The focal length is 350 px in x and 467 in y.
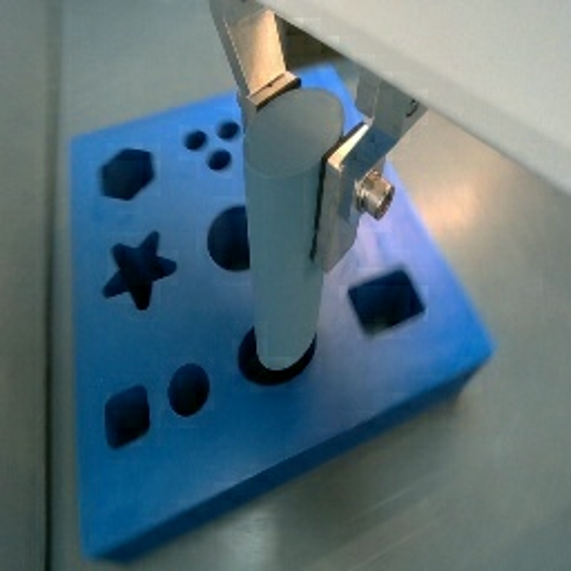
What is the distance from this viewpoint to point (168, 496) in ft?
0.546

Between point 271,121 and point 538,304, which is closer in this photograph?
point 271,121

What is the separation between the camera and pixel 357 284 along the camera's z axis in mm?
218

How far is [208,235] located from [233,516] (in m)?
0.133

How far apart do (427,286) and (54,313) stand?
0.266 meters

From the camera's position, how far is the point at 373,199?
0.105 m

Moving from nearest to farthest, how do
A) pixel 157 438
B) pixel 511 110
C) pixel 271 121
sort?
pixel 511 110 < pixel 271 121 < pixel 157 438

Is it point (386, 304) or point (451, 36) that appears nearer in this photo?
point (451, 36)

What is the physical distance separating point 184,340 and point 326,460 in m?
0.102

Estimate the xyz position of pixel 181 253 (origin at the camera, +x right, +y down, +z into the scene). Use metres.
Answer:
(-0.063, -0.017, 0.226)

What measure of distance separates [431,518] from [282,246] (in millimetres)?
169

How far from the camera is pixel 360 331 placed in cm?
20.4

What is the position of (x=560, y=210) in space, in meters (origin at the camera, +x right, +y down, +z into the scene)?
(0.252, -0.052, 0.309)

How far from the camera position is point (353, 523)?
0.676 ft

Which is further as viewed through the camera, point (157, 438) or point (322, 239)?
point (157, 438)

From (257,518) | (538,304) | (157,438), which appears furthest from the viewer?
(538,304)

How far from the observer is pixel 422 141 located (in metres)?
0.346

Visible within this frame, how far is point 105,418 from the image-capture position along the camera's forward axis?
0.601 feet

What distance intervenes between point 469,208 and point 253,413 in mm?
246

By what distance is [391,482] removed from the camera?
21.5 centimetres

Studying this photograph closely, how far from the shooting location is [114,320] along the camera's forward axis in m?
0.206

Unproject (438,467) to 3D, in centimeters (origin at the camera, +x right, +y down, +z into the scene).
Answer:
(10.1, 8.5, 21.9)

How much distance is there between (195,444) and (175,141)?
0.177 meters
